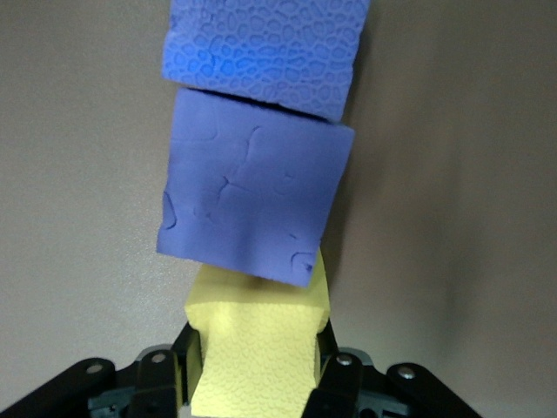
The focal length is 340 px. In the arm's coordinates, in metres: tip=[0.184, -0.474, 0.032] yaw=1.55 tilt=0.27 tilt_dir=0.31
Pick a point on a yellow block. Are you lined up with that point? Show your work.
Yellow block: pixel (258, 324)
Where the gripper would land: (260, 340)
Offset right in the image: about -0.001 m
Offset up in the image: about 0.027 m
Image right, in the arm's axes = (cos(yaw), sin(yaw)) = (cos(1.55), sin(1.55)) = (0.021, 1.000)
Image up, in the arm's axes = (-sin(yaw), cos(yaw)) = (-1.000, 0.021)
Move = offset right * image right + offset up * image up = -0.001 * (0.021, 1.000) + 0.027 * (-1.000, 0.021) = (-0.027, 0.000) m
New position = tip + move = (0.184, -0.474) + (-0.027, 0.000) = (0.157, -0.474) m
Length of the move = sqrt((-0.027)^2 + 0.000^2) = 0.027 m
Lined up (within 0.02 m)? 0.027 >= 0.02, so no
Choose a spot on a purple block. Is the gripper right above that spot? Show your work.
Purple block: pixel (256, 171)
Where the gripper would land: (260, 340)
Offset right in the image: about 0.002 m
Offset up in the image: about 0.088 m
Image right, in the arm's axes = (cos(yaw), sin(yaw)) = (cos(1.55), sin(1.55)) = (0.021, 1.000)
Image up, in the arm's axes = (-sin(yaw), cos(yaw)) = (-1.000, 0.021)
Move = offset right * image right + offset up * image up = 0.002 * (0.021, 1.000) + 0.088 * (-1.000, 0.021) = (-0.088, 0.004) m
New position = tip + move = (0.184, -0.474) + (-0.088, 0.004) = (0.096, -0.470) m
Length of the move = sqrt((-0.088)^2 + 0.004^2) = 0.088 m
Lined up (within 0.02 m)? 0.088 >= 0.02, so no
